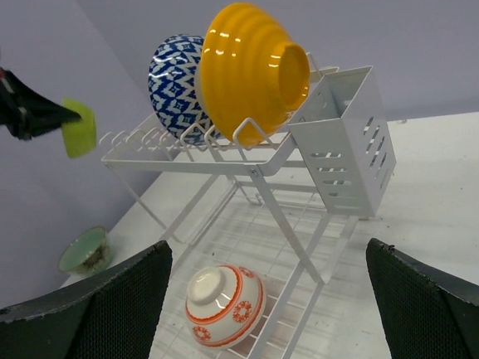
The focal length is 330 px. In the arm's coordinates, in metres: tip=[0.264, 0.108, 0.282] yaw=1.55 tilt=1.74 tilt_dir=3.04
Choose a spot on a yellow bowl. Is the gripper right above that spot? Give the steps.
Yellow bowl: pixel (255, 70)
Going straight down, the gripper lands: below the picture
Gap right in the picture: about 0.001 m
Gap up in the picture: about 0.153 m
Picture right, in the arm's axes = (cos(yaw), sin(yaw)) = (cos(1.55), sin(1.55)) = (0.021, 1.000)
Picture up, in the arm's axes = (-sin(yaw), cos(yaw)) = (-1.000, 0.021)
Move = gap right * picture right + gap up * picture up = 0.001 * (0.021, 1.000) + 0.153 * (-1.000, 0.021) = (-0.153, 0.004) m
Target = tip + move = (0.264, 0.108) + (-0.153, 0.004) = (0.111, 0.112) m
Distance to move = sqrt((-0.153)^2 + 0.004^2) = 0.153 m
Lined up (within 0.02 m)? 0.153 >= 0.02, so no
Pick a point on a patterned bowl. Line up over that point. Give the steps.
Patterned bowl: pixel (226, 294)
Going straight down, the gripper lands: below the picture
Gap right in the picture: about -0.145 m
Gap up in the picture: about 0.123 m
Picture right, in the arm's axes = (cos(yaw), sin(yaw)) = (cos(1.55), sin(1.55)) = (0.021, 1.000)
Picture up, in the arm's axes = (-sin(yaw), cos(yaw)) = (-1.000, 0.021)
Move = gap right * picture right + gap up * picture up = -0.145 * (0.021, 1.000) + 0.123 * (-1.000, 0.021) = (-0.126, -0.142) m
Target = tip + move = (0.264, 0.108) + (-0.126, -0.142) = (0.138, -0.034) m
Distance to move = sqrt((-0.126)^2 + (-0.142)^2) = 0.190 m
Lined up already (within 0.02 m)? 0.190 >= 0.02, so no
